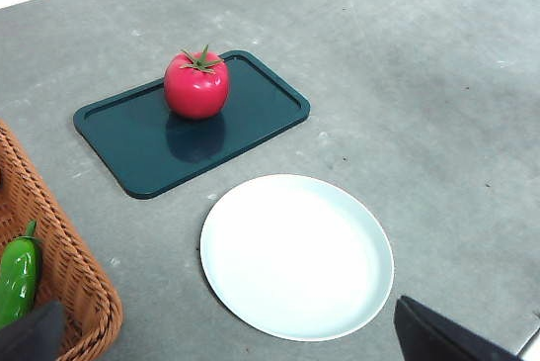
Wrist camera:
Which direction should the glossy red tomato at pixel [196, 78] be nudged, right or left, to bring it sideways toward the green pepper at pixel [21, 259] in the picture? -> left
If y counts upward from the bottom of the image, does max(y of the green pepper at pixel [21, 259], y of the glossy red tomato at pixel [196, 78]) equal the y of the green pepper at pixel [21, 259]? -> no
